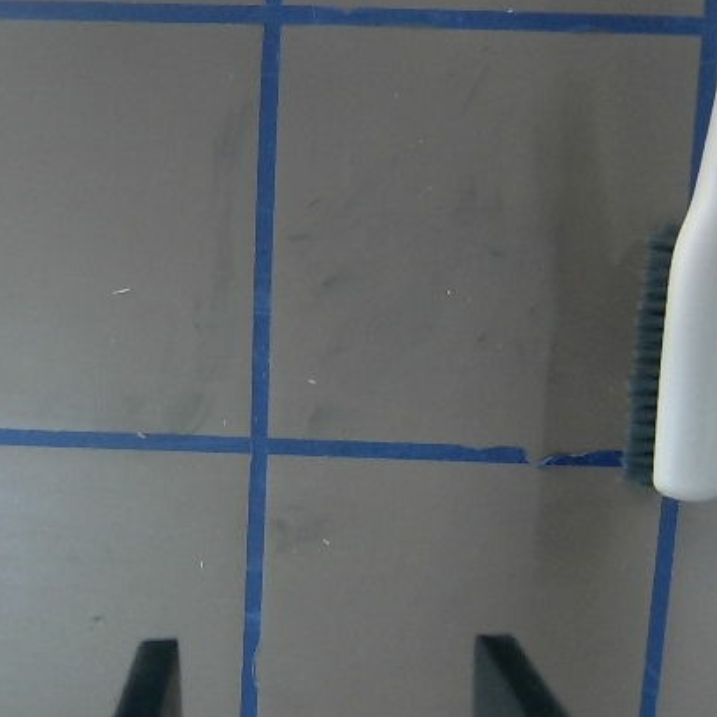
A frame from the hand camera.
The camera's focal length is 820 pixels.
1. For alignment with the brush, how should the TCP move sideways and vertically in the tool frame?
Right by 194 mm, up by 77 mm.
2. Would moving the gripper 550 mm in its pointing direction leave it still before the brush? Write 1 for yes and 0 for no.
0
